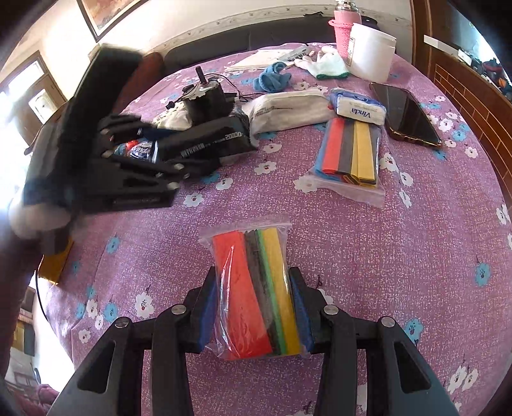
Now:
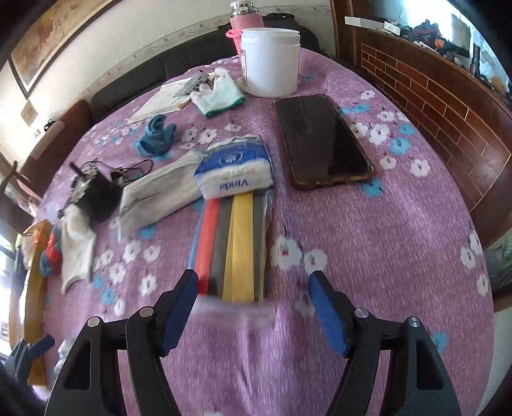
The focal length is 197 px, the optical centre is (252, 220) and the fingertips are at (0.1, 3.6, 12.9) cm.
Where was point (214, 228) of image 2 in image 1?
[341, 135]
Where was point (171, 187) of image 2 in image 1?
[302, 107]
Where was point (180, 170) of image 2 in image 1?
[312, 98]
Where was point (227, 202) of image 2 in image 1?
[350, 124]
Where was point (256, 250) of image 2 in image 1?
[374, 154]
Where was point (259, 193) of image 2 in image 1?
[373, 126]
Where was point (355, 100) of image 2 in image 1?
[431, 100]
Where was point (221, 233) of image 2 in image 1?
[346, 139]
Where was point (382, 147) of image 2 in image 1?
[447, 134]
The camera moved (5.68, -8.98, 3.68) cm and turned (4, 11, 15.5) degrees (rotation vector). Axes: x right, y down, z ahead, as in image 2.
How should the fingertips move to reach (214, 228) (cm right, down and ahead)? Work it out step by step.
Match in image 1: (341, 135)
Lens distortion: too large to triangulate
Depth by eye ≈ 14.0 cm
Right of the camera = (x - centre x) * depth / focal length = (214 - 252) * 14.0 / 197 = -2.7 cm
Down from the camera = (y - centre y) * depth / focal length = (228 - 220) * 14.0 / 197 = 0.6 cm
Offset = (right, down, depth) - fingertips = (-2.7, 0.6, 14.0) - (0.1, 3.6, 12.9) = (-2.8, -3.0, 1.1) cm
Would the fingertips close on that exact spot? no
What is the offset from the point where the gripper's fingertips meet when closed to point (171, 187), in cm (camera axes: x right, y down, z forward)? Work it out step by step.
Match in image 1: (302, 107)
Lens distortion: too large to triangulate
Depth by eye ≈ 17.1 cm
Right of the camera ≈ -7.6 cm
Down from the camera ≈ -3.2 cm
Offset = (right, down, depth) - fingertips = (-7.6, -3.2, 17.1) - (0.1, 3.6, 12.9) = (-7.7, -6.8, 4.2) cm
Would the fingertips close on that exact spot? no
